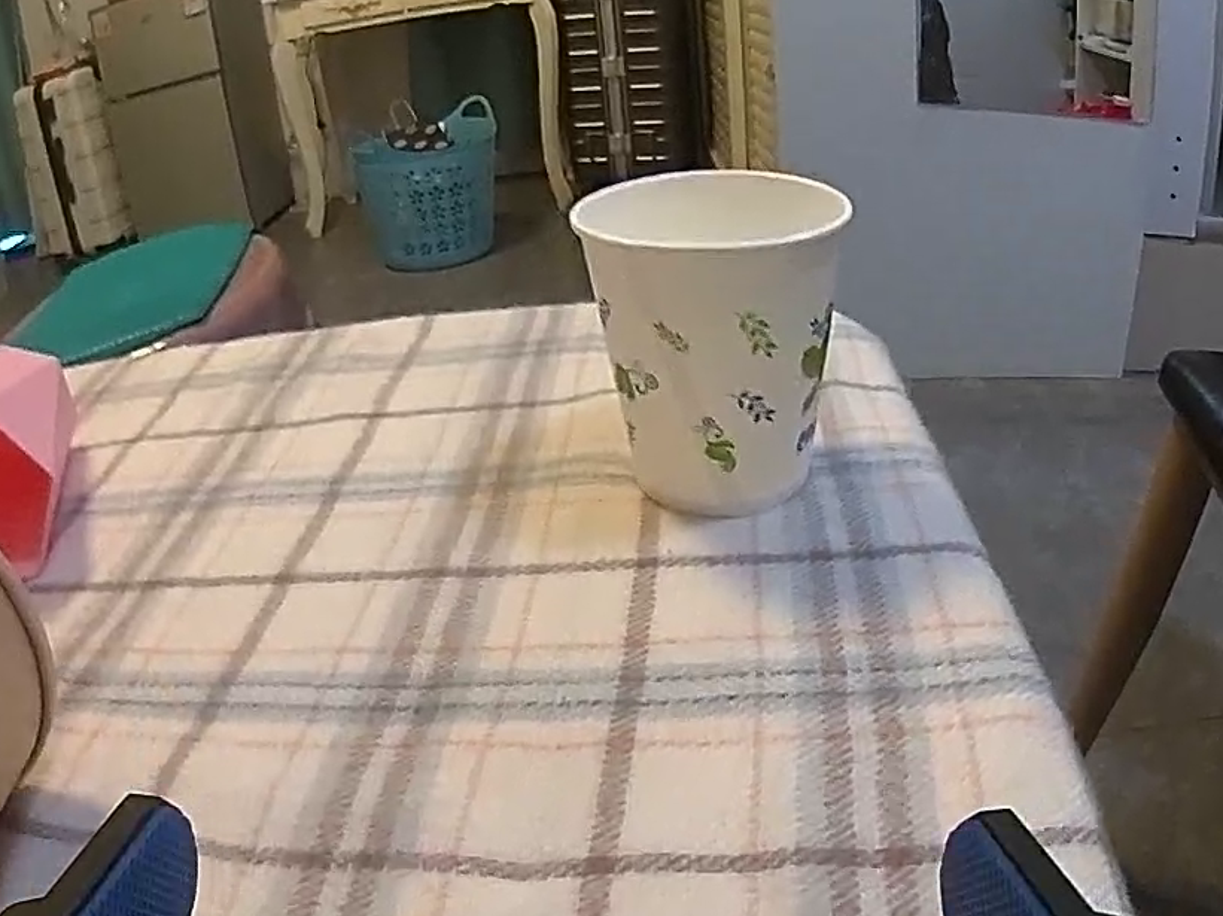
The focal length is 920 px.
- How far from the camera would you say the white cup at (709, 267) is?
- About 20.2 centimeters
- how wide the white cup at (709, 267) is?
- About 5.8 centimeters
